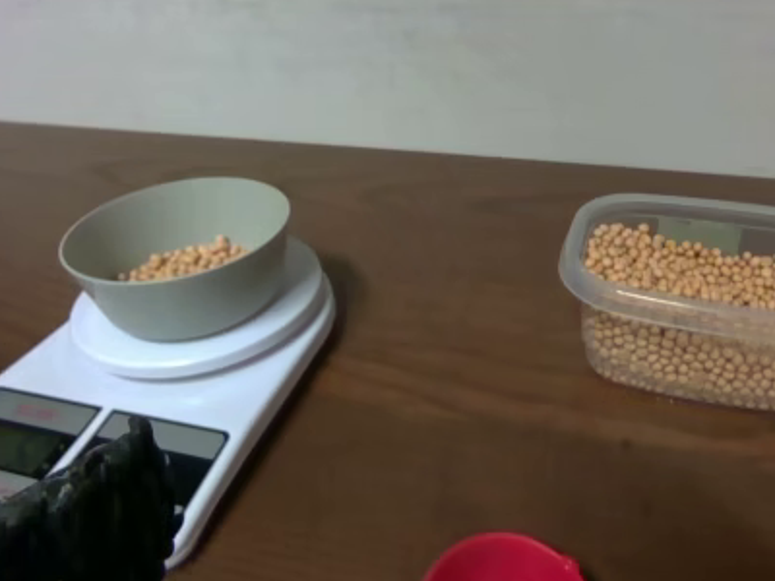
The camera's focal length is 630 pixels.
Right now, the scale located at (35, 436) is 29.9 centimetres from the gripper tips.
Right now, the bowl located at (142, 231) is 35.3 centimetres from the gripper tips.
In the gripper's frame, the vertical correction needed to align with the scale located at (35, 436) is 13.5 centimetres down.
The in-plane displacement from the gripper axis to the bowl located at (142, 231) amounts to 19.9 centimetres left and 7.5 centimetres down.
